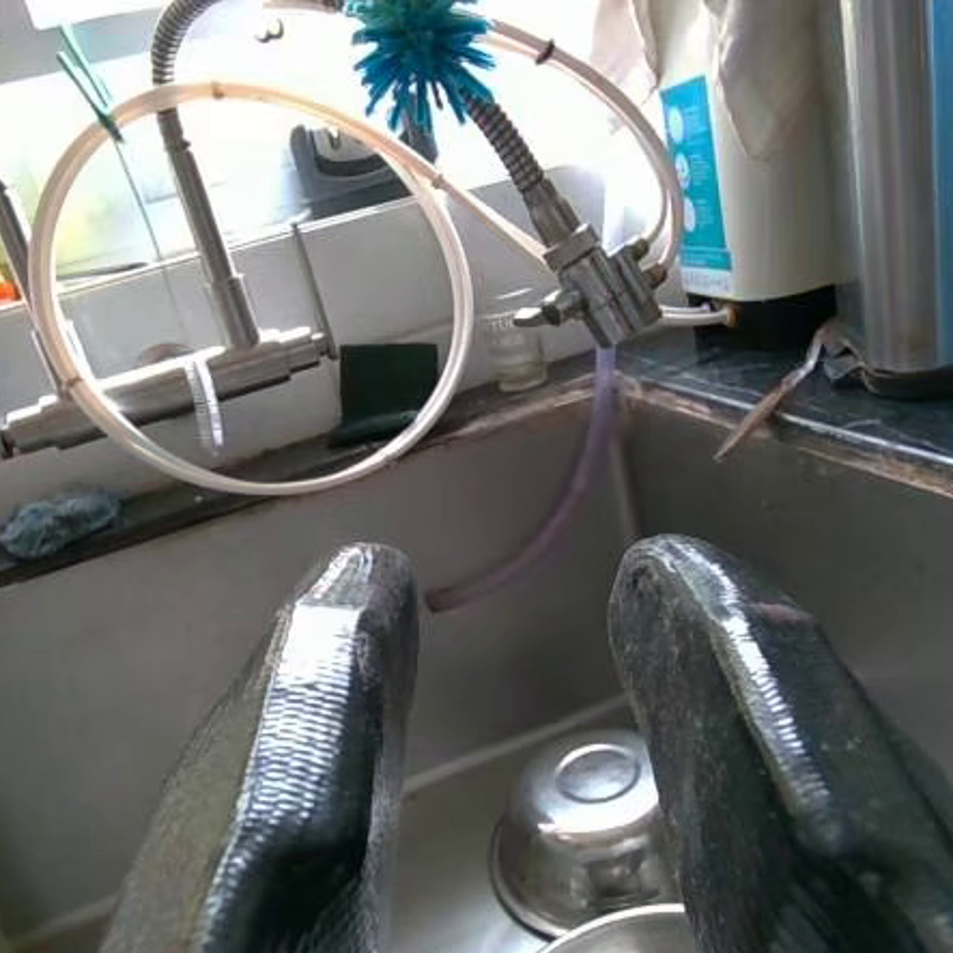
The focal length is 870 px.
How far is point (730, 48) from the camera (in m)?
0.41
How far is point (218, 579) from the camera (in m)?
0.50
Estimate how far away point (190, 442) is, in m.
0.49
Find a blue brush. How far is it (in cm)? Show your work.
Position in the image: (424, 41)
Opposite edges: (358, 66), (491, 66)
Size in pixels = 491 - 358 = 133 px
True size ≈ 5.3 cm
Depth = focal length · true size / size in pixels = 870 · 5.3 / 133 = 34.7 cm
